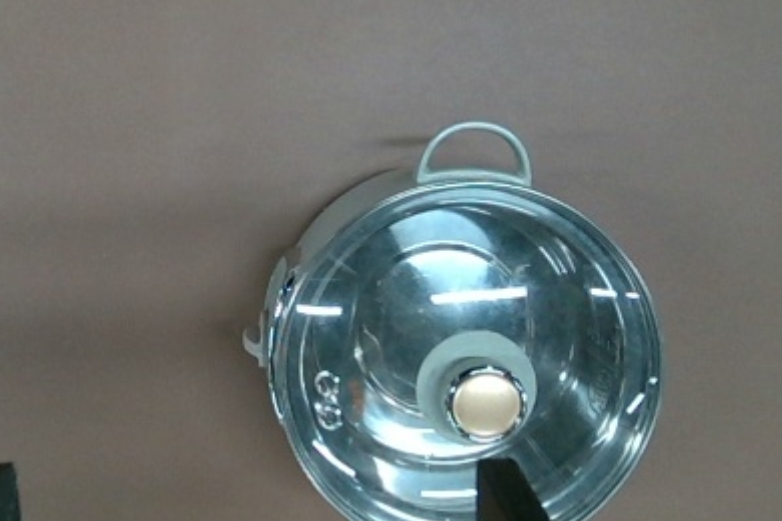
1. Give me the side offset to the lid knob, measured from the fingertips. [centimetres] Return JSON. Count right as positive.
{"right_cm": 11.4}
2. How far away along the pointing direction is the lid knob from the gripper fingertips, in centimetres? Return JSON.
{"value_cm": 25.2}
